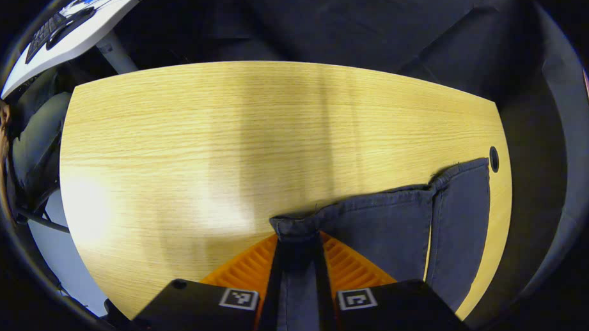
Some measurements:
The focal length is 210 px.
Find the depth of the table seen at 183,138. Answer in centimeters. About 13.6 cm from the camera.
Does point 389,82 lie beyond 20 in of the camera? no
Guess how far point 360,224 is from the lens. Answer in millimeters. It's roughly 164 mm from the lens.
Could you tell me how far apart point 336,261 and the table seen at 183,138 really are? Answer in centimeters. They're about 13.9 cm apart.
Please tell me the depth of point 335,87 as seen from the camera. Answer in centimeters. Its depth is about 17.7 cm.
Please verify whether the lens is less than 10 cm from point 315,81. no
